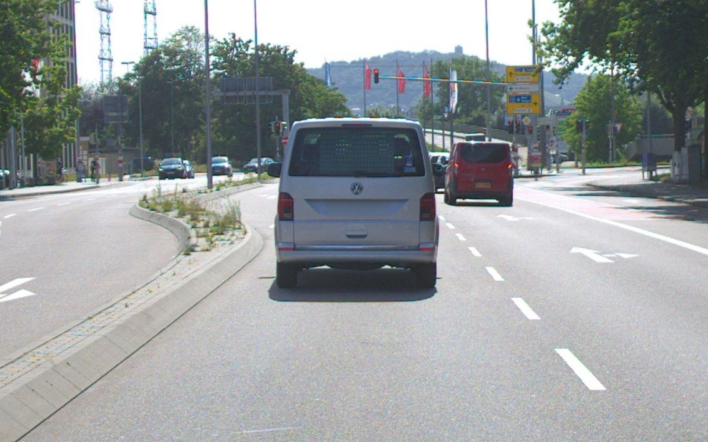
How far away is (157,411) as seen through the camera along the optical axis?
12.9 meters

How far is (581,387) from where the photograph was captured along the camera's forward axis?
1434cm

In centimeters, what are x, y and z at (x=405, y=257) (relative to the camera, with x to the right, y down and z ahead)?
(56, 39, 2326)

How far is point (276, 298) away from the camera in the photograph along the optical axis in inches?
903

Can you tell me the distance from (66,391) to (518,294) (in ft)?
36.4

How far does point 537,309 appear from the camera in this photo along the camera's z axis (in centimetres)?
2134

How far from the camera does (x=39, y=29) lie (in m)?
79.2

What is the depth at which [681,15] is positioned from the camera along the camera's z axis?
2689 inches

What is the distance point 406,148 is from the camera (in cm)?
2348

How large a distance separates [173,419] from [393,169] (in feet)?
36.2

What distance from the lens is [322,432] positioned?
1203 centimetres

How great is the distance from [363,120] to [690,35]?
150 ft

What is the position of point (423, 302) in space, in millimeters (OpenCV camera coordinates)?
(718, 845, 22263)

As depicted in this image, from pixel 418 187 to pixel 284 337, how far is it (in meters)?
5.51

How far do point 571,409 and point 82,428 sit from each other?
9.91 ft

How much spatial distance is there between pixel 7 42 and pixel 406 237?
187 ft

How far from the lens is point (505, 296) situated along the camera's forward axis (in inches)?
919

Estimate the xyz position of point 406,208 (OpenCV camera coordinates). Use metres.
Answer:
(0.58, -0.13, 23.35)
